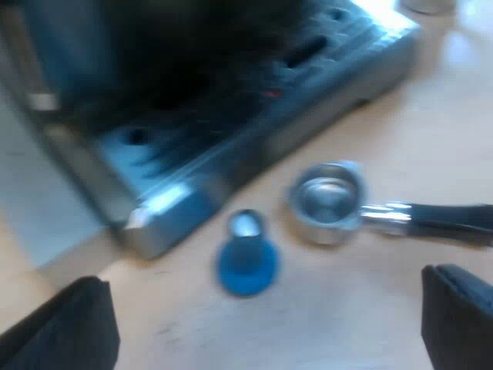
How wide does the hand have to open to take the blue tamper (inches)?
Answer:
About 1.8 inches, judging by the image.
Which is the more distant of the blue tamper and the metal holder?
Answer:
The metal holder is the farther one.
